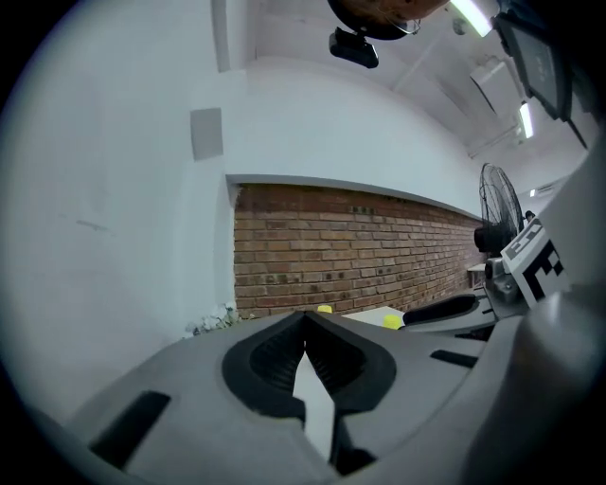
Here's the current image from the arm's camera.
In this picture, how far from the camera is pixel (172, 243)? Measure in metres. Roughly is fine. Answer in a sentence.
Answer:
From the viewpoint of this photo, pixel (172, 243) is 0.42 metres away.
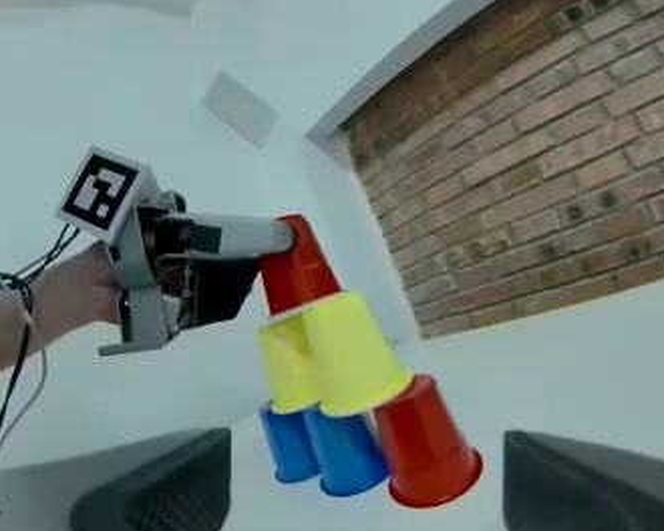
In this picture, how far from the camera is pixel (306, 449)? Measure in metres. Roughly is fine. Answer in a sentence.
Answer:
From the viewpoint of this photo, pixel (306, 449) is 0.26 metres away.
